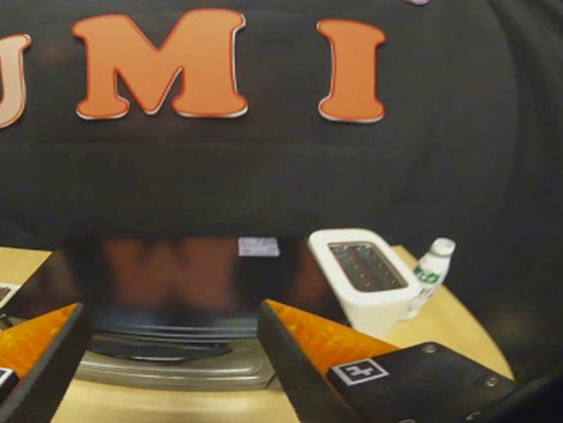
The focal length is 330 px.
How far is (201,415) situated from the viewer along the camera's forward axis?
342 mm

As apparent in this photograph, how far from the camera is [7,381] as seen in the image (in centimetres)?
5.9

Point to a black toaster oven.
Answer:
(166, 278)

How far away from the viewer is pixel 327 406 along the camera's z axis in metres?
0.089

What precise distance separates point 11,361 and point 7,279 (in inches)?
27.66

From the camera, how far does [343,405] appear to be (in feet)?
0.265

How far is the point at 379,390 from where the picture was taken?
83mm

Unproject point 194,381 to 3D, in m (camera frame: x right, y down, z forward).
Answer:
(-0.089, 0.242, 0.347)

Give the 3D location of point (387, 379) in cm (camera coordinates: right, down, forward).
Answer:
(3.9, 5.9, 8.9)

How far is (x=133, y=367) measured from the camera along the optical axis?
33.3 centimetres

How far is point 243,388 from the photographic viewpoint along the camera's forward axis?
1.221 feet

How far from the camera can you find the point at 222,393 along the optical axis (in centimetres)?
37.3

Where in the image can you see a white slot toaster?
[363,278]

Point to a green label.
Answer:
(431, 276)

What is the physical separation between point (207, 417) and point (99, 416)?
141mm

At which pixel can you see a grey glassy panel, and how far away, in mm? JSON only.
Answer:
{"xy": [172, 372], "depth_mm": 344}

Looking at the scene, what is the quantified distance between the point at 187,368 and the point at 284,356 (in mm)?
290
